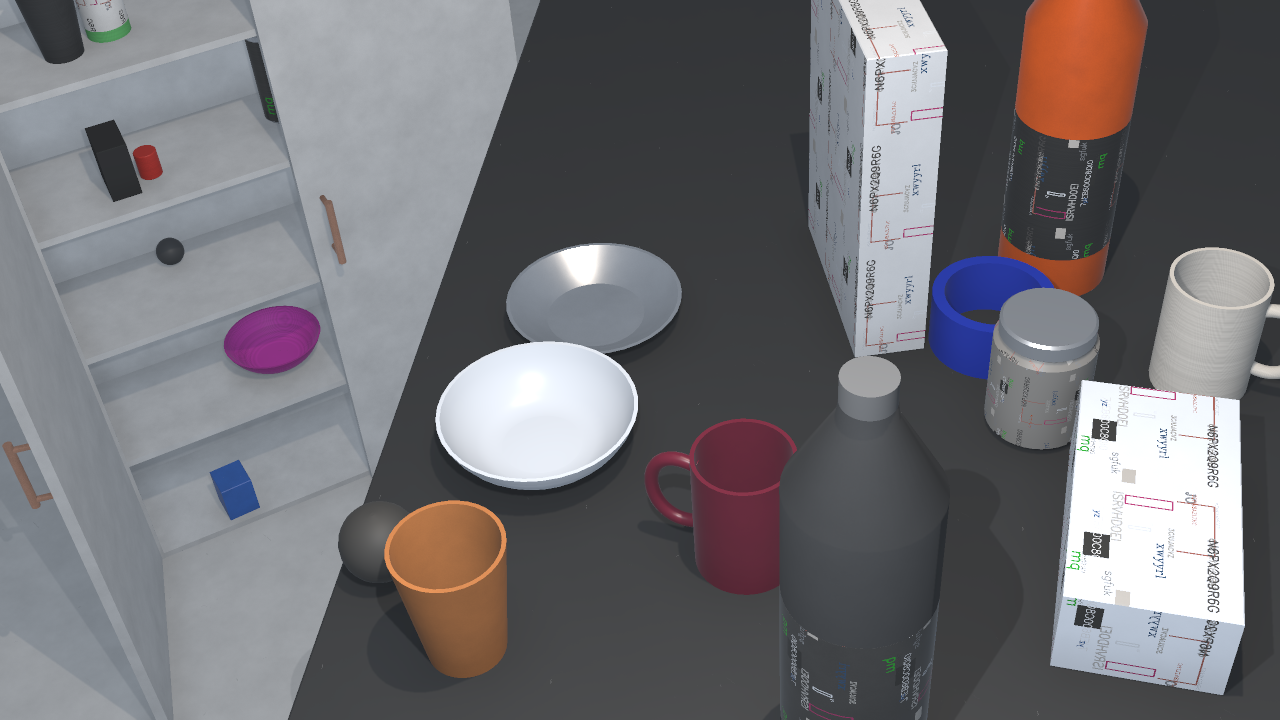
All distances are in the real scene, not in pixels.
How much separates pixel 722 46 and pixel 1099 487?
75.0cm

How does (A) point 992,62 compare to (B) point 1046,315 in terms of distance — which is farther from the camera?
(A) point 992,62

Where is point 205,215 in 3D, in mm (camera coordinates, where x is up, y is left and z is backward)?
(214, 643, -2261)

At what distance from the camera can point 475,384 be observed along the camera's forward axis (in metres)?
1.178

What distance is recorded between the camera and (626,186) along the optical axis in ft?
4.638

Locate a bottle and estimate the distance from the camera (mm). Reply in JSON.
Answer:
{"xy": [860, 558], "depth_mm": 766}

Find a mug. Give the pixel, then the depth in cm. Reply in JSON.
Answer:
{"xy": [729, 517], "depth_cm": 99.5}

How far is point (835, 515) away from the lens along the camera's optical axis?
30.02 inches

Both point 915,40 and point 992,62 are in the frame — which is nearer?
point 915,40

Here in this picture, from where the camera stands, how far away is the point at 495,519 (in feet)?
3.195

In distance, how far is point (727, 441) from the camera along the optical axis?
3.412 ft

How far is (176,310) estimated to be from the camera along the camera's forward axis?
7.032 feet

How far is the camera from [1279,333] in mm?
1207

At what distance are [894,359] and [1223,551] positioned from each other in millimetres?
328

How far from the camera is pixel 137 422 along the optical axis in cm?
226.9

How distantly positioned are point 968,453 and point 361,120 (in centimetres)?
117.5

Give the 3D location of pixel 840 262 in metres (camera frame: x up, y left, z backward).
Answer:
(0.078, -0.161, -1.224)

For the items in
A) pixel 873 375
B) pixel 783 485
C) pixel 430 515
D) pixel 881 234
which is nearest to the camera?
pixel 873 375

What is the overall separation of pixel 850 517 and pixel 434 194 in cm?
150.7
